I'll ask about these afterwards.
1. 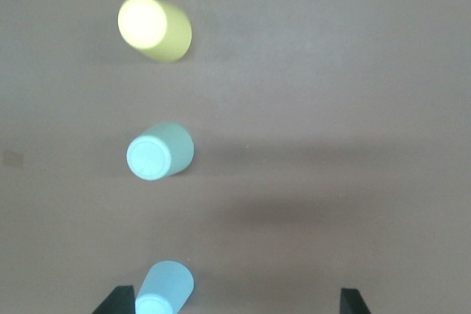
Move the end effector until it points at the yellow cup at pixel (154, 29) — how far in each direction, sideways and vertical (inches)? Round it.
4 inches left; 8 inches up

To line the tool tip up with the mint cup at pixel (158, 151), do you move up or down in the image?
Up

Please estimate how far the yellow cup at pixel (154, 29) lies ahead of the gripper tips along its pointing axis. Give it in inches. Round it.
10 inches

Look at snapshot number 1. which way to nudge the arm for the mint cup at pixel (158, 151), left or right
Left

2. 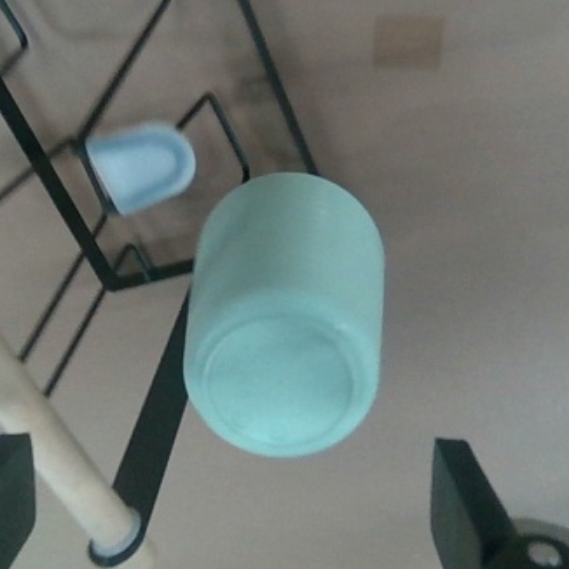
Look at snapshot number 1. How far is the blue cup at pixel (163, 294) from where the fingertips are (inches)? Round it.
14 inches

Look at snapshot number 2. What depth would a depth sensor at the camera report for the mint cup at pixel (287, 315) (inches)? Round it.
8 inches

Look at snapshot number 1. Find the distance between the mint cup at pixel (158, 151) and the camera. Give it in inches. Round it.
17 inches

